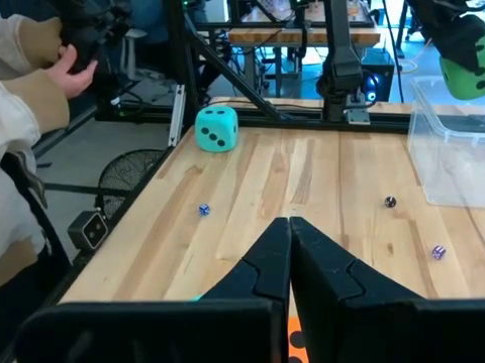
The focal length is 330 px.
If a laser pointer's dot moved from the teal die at 216,120 to the green die at 470,85 on a screen displaying this picture, would it travel right or left?
a) right
b) left
a
Going sideways from the left border of the picture to the teal die at 216,120, would the path cross the green die at 470,85's horizontal position?
a) yes
b) no
b
